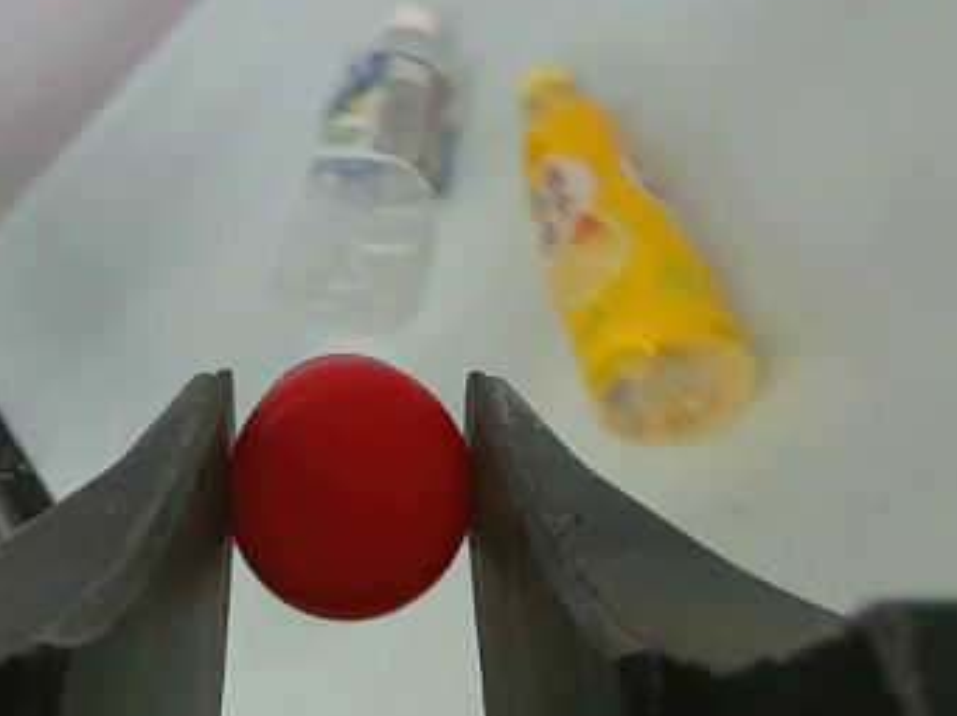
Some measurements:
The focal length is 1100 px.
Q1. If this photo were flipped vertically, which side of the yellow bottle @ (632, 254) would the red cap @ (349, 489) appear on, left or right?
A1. left

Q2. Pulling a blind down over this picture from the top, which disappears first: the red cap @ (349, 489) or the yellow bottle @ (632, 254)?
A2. the yellow bottle

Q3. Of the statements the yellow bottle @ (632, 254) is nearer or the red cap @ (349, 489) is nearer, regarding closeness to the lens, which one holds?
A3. the red cap is nearer

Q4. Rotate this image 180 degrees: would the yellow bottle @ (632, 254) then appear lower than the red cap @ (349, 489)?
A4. yes

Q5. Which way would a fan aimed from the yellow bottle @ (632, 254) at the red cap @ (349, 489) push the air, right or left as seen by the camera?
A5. left

